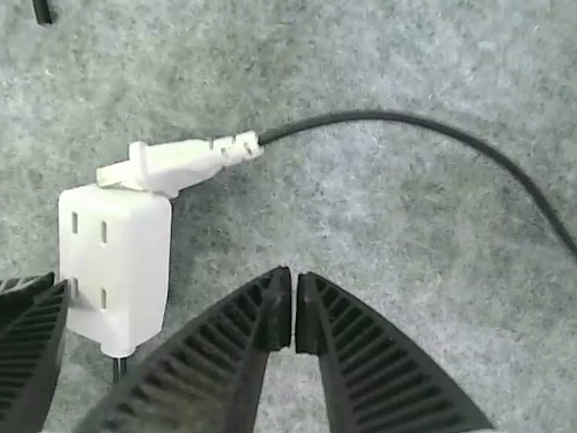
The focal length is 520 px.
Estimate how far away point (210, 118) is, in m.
0.177
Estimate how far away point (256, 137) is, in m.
0.164
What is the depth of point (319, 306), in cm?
11.5
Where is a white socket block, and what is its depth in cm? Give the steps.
Location: (112, 230)
Edge pixels: (114, 188), (114, 357)
Size in the image = 357 - 188 = 169 px
Actual size ~ 5.3 cm
Depth = focal length * actual size / size in the image = 520 * 5.3 / 169 = 16.3 cm
